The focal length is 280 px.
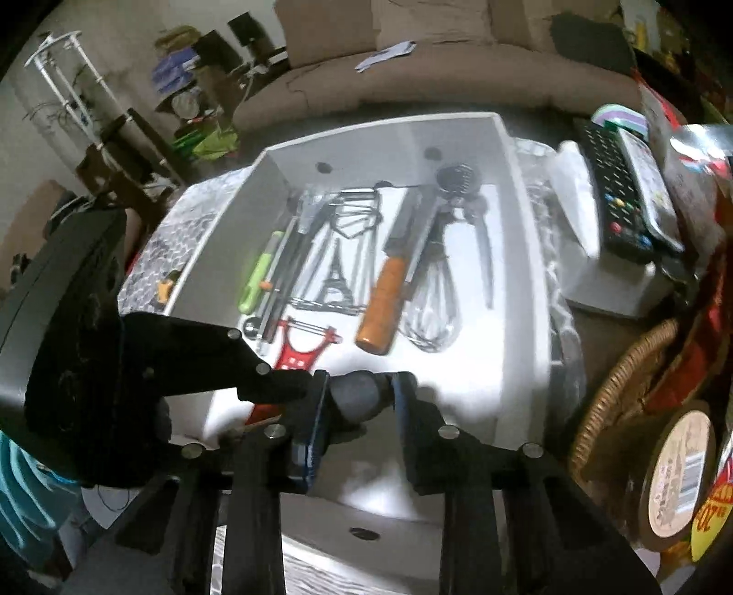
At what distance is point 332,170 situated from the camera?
351 mm

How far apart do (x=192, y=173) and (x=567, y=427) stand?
185.2 cm

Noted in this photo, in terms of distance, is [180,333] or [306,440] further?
[180,333]

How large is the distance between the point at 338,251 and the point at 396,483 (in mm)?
257

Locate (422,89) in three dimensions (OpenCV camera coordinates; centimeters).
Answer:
(19.0, -65.4, 66.4)

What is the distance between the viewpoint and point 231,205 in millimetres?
300

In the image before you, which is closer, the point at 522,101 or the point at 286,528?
the point at 286,528

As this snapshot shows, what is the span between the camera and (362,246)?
327mm

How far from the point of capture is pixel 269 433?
78mm

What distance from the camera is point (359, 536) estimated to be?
0.482ft

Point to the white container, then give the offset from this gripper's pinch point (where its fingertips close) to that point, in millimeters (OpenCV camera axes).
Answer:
(526, 274), offset (103, -55, 26)

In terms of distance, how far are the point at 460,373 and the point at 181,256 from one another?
0.516 metres

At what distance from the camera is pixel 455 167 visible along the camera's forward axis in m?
0.266

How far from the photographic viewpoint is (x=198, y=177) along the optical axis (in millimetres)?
1394

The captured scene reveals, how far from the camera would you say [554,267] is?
0.748 ft

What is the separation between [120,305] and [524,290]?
741mm

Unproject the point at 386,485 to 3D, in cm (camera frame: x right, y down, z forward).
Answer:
(2.2, 15.0, 19.9)

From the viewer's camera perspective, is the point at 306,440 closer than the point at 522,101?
Yes
